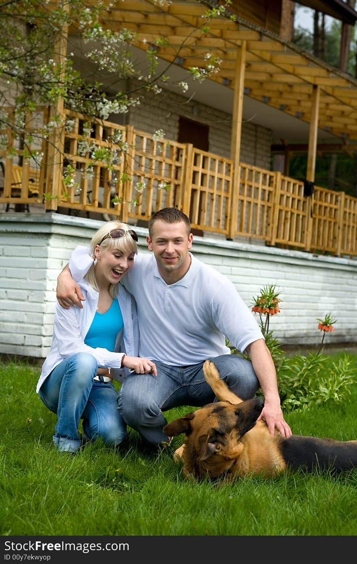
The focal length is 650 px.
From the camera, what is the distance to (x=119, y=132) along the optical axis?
275 inches

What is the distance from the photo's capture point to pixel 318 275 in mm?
11992

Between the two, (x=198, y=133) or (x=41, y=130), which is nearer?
(x=41, y=130)

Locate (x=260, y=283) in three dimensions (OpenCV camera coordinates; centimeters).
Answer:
(131, 2, 1034)

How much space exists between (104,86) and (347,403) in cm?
734

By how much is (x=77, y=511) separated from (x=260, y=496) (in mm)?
935

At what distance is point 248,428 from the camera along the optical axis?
3.52 metres

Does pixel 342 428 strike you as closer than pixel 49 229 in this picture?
Yes

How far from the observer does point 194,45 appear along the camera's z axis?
9.83 meters

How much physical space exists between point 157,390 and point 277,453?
2.72 feet

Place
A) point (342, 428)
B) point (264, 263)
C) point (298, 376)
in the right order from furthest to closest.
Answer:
point (264, 263) > point (298, 376) > point (342, 428)

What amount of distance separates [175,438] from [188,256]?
4.29 feet

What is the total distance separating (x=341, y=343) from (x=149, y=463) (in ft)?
30.7

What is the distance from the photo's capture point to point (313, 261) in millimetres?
11742

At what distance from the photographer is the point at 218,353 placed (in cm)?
439

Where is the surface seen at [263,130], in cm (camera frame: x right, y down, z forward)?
(203, -364, 1562)

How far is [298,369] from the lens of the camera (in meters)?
6.42

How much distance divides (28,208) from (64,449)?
583cm

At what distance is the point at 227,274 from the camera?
9711mm

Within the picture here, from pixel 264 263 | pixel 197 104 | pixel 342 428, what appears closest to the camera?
pixel 342 428

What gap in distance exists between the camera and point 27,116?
23.9 feet

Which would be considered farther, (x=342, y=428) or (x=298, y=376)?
(x=298, y=376)
